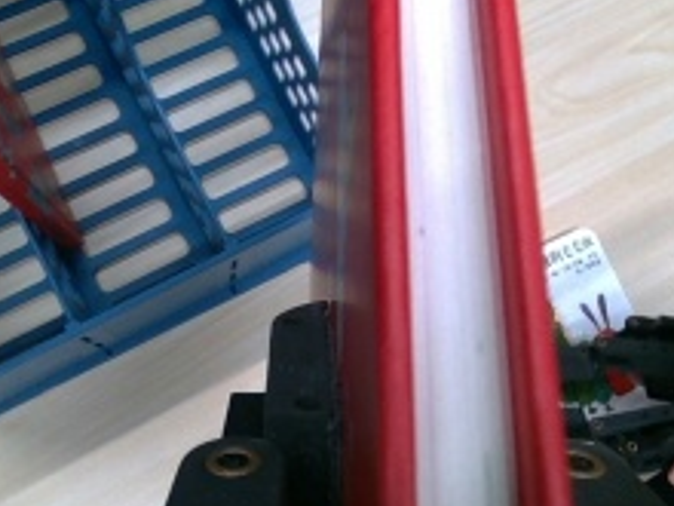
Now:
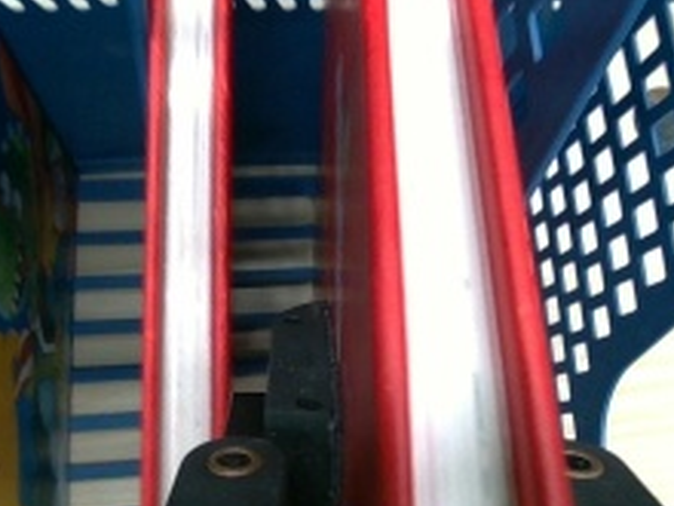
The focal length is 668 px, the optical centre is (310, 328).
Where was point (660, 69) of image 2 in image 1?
out of view
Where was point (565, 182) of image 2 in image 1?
out of view
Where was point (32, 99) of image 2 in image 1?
out of view
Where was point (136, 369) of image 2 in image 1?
out of view
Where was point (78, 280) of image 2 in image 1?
out of view
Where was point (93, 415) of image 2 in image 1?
out of view
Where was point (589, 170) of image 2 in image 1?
out of view
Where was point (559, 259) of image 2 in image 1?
out of view
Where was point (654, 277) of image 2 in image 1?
out of view
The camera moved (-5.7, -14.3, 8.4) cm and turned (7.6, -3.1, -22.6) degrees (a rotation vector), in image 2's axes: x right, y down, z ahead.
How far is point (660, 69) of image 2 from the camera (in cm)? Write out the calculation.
Match in image 1: out of view, so can't triangulate
Estimated depth ≈ 23.2 cm
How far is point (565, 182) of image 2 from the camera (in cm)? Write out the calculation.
Match in image 1: out of view, so can't triangulate
Estimated depth ≈ 28.8 cm
